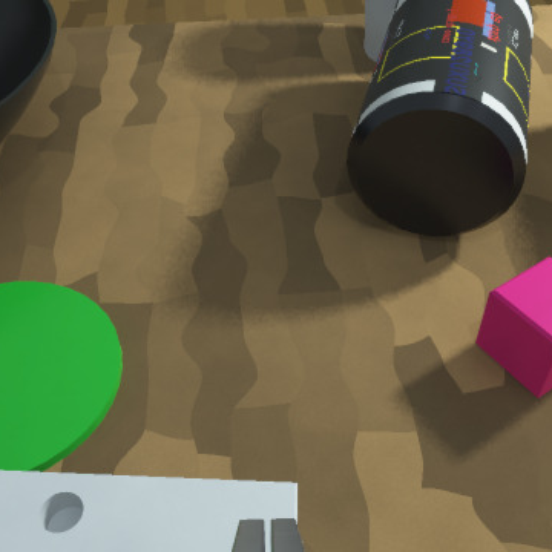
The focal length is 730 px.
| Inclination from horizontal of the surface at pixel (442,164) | 90° |
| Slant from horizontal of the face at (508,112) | 43° |
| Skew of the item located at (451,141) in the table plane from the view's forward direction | 16° |
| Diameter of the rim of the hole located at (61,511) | 1.1 cm |
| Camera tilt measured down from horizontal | 46° |
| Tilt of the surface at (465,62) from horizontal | 8° |
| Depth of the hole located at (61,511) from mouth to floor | 0.8 cm |
